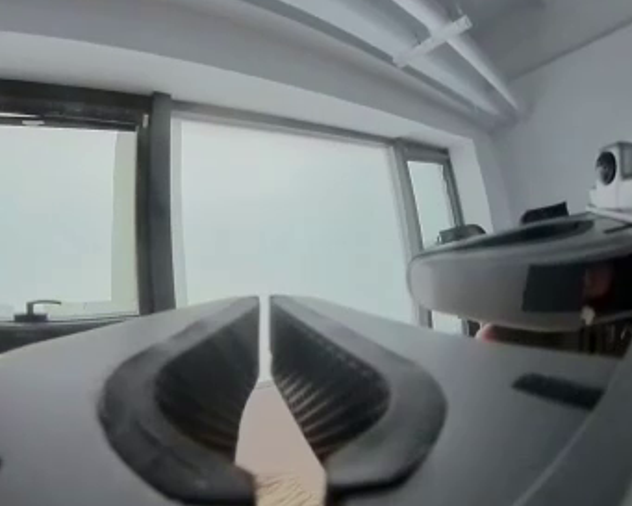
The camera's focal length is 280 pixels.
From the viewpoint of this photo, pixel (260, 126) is 49.5in away.
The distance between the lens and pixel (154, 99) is 33.2in.
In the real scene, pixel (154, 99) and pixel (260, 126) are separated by 21.6in, point to point.
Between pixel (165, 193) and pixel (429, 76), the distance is 69.7in.
